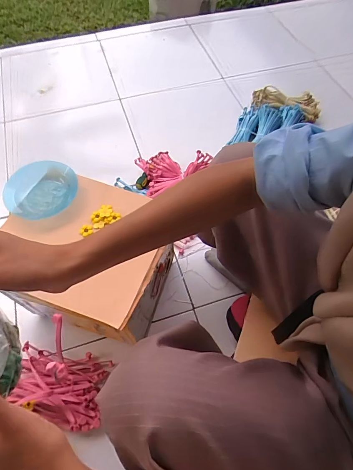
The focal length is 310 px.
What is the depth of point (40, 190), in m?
0.54
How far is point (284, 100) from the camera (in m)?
0.98
